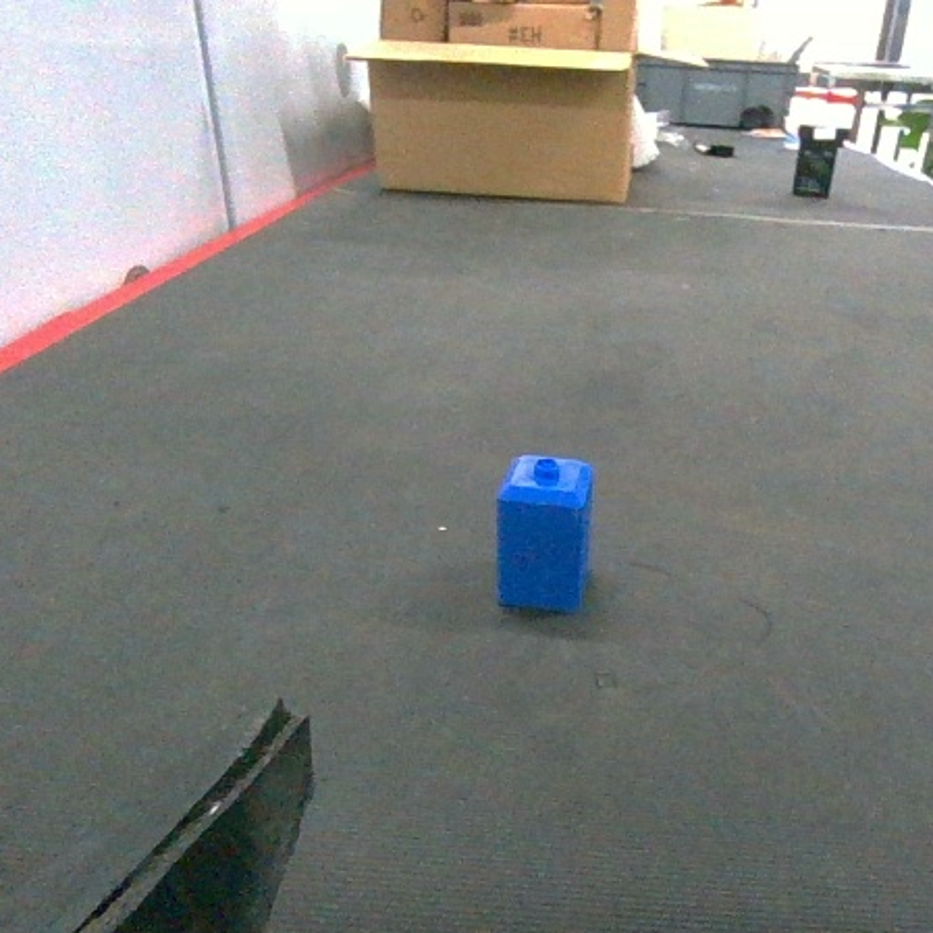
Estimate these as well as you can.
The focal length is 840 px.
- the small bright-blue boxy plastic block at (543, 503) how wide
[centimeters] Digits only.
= 4.7
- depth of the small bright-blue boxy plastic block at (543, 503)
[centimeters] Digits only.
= 42.0
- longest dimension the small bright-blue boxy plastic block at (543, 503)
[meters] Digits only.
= 0.082
